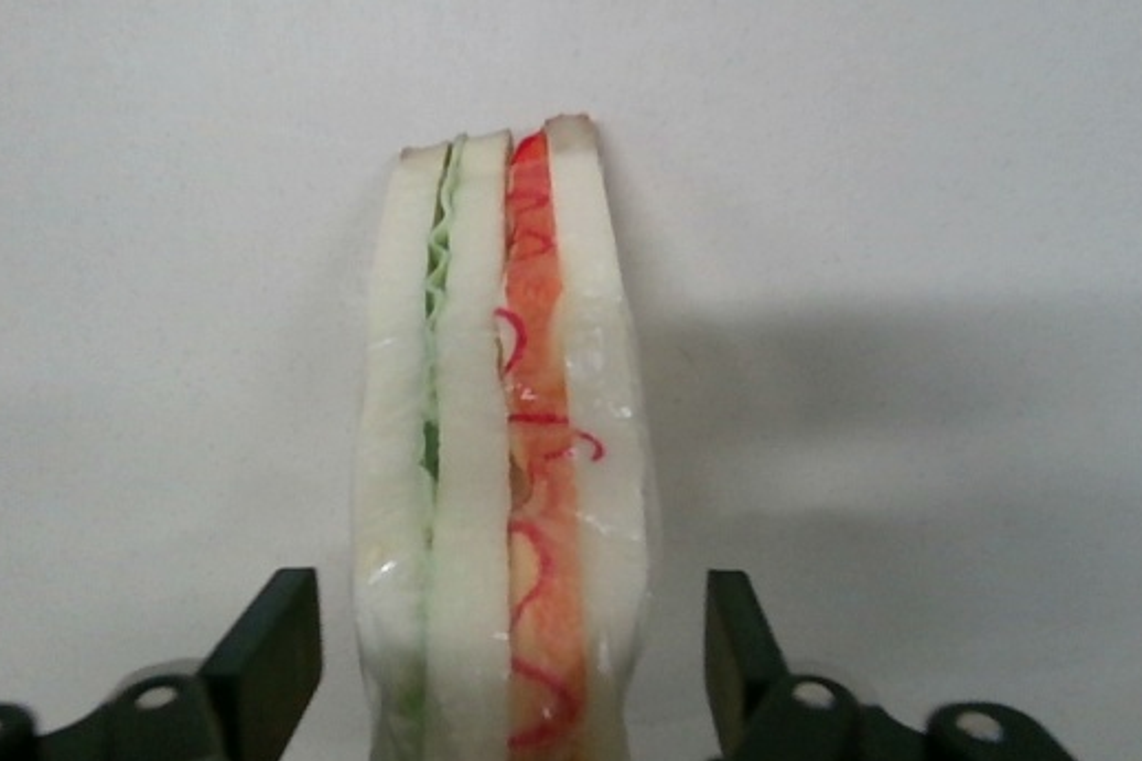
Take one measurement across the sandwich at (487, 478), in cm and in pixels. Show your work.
Physical span ≈ 5.2 cm
Endpoints: (353, 478), (651, 478)
Apparent span = 651 − 353 = 298 px
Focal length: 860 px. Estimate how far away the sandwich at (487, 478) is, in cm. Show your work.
Depth = focal length × physical span / apparent span = 860 × 5.2 / 298 = 15.0 cm
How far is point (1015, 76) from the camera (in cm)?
19.8
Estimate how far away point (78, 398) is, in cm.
21.9
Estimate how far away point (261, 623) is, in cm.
13.1
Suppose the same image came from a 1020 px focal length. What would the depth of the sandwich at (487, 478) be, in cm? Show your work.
Depth = focal length × physical span / apparent span = 1020 × 5.2 / 298 = 17.8 cm
